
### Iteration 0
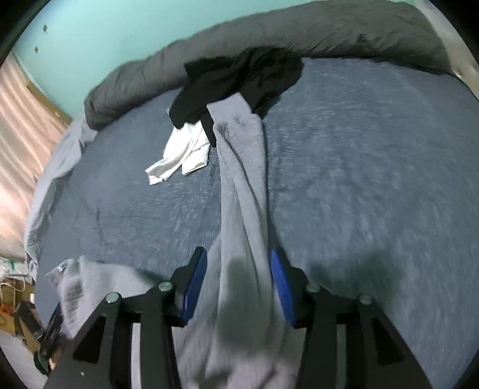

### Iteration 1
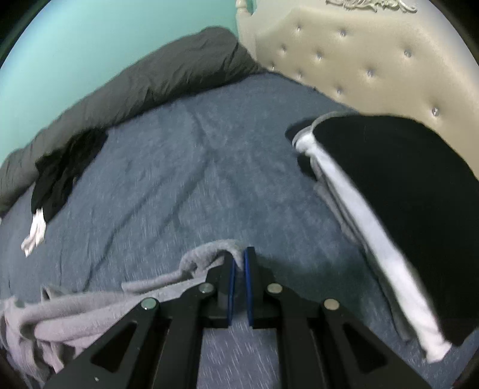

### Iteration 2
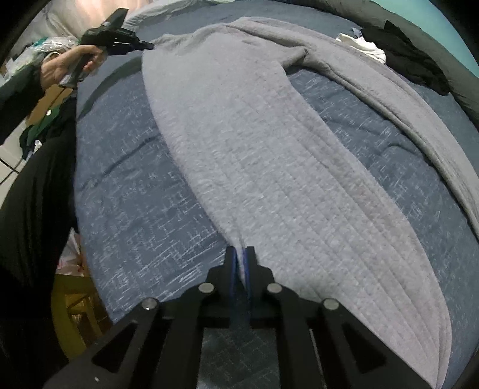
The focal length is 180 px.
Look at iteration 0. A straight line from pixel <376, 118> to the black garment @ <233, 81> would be 332 mm long.
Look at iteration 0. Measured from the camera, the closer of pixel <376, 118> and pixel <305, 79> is pixel <376, 118>.
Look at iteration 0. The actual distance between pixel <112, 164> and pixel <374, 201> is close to 708 mm.
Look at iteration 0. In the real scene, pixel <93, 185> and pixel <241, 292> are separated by 639 mm, point to point.
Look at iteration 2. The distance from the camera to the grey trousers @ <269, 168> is 160 mm.
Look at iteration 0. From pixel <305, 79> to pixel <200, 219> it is 439 mm.
